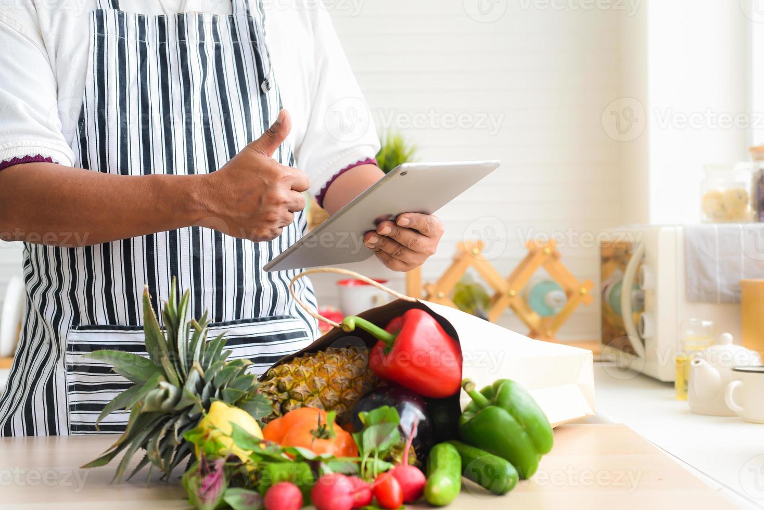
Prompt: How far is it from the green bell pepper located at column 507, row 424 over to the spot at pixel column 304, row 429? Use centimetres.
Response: Roughly 19 centimeters.

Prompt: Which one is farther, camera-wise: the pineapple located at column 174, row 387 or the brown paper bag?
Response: The brown paper bag.

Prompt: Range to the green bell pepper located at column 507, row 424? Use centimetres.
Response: Roughly 93 centimeters.

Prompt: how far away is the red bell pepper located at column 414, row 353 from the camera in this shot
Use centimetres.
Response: Roughly 95 centimeters.

